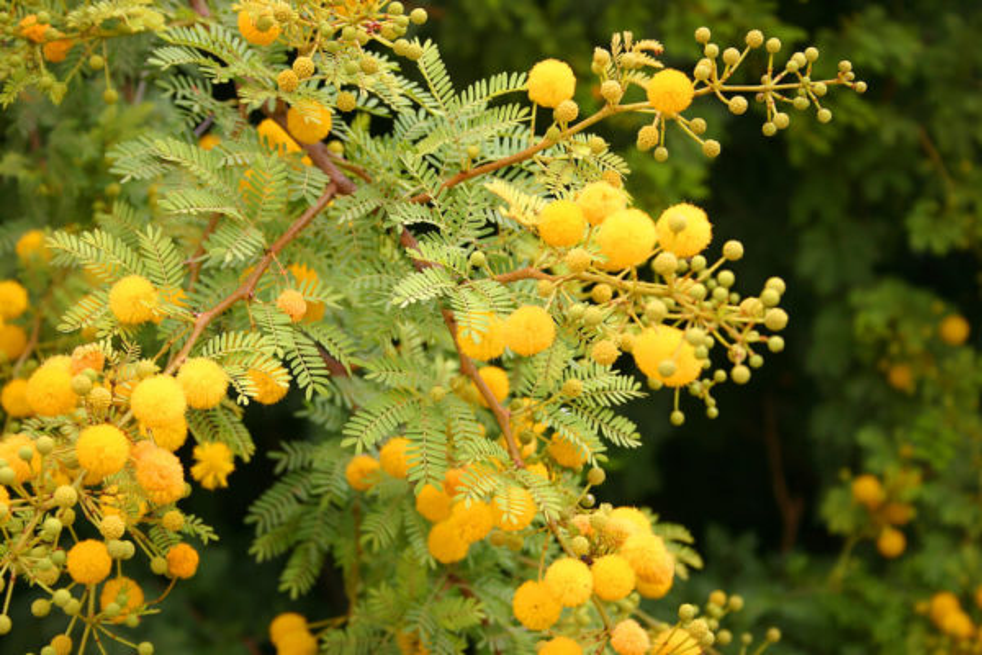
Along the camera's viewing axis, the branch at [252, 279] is 28.3 cm out.
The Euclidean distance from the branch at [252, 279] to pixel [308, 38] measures 4.9 cm.
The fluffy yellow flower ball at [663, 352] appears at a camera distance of 24.4 cm.
